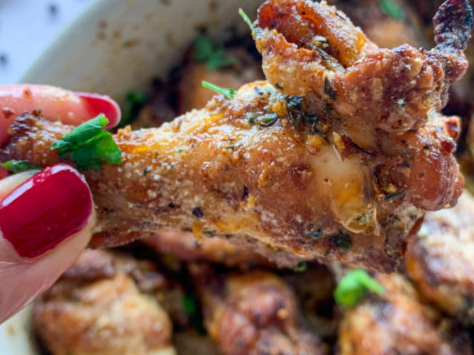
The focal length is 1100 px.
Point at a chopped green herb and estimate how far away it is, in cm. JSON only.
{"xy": [90, 145], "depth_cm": 21.4}
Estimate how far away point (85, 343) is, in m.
0.27
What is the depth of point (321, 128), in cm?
20.0
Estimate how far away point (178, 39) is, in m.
0.31
